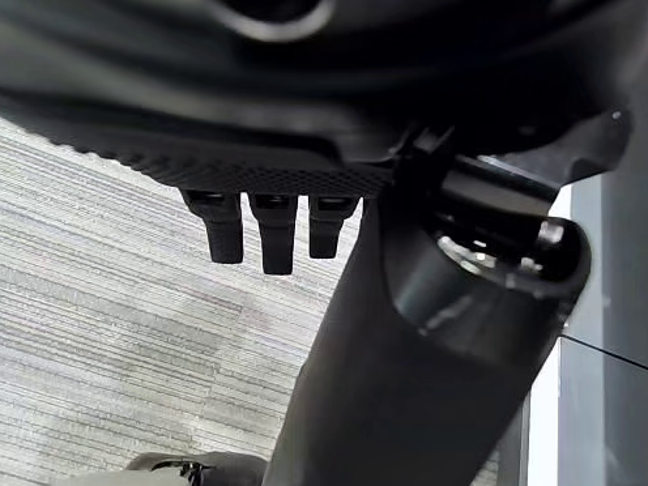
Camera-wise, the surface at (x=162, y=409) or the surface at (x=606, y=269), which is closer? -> surface at (x=162, y=409)
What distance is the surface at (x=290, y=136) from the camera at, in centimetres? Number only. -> 6.8
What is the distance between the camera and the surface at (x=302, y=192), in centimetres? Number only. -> 9.4
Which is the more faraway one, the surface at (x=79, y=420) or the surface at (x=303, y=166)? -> surface at (x=79, y=420)
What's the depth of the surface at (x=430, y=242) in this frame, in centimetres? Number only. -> 7.5
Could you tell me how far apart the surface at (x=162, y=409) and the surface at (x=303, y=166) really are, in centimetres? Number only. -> 56.8
